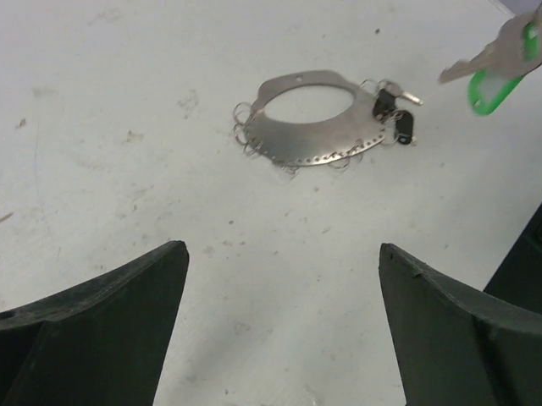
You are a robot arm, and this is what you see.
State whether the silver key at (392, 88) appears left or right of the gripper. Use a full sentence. Horizontally, the silver key at (392, 88) is offset from the gripper to the right.
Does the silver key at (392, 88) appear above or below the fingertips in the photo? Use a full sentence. The silver key at (392, 88) appears above the fingertips in the photo.
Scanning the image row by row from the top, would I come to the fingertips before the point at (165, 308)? Yes.
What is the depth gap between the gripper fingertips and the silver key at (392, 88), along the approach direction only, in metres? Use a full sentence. The forward distance from the fingertips along the gripper's pointing direction to the silver key at (392, 88) is 0.325 metres.
